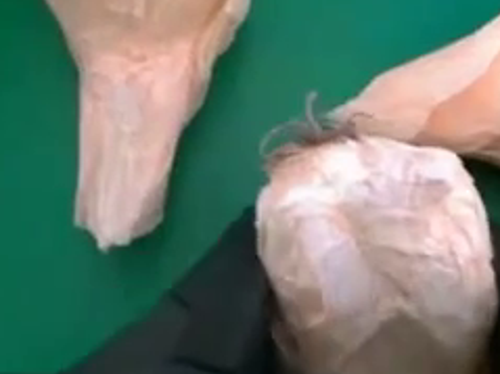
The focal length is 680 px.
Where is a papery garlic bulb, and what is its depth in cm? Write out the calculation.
Pixel: (375, 245)
Opposite edges: (277, 321), (492, 321)
Size in the image = 492 - 277 = 215 px
Physical size ≈ 2.5 cm
Depth = focal length * physical size / size in the image = 680 * 2.5 / 215 = 7.9 cm
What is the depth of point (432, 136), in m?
0.100
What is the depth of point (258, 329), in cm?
7.3
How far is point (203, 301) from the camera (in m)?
0.073
